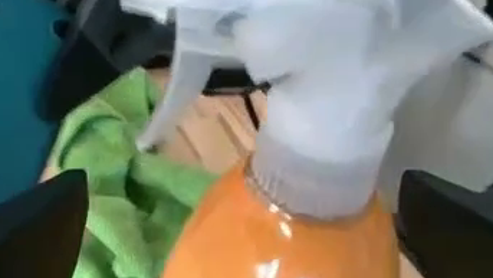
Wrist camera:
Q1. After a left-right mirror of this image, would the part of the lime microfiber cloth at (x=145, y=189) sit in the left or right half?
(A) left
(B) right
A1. B

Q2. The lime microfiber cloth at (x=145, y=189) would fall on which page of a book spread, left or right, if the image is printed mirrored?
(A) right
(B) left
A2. A

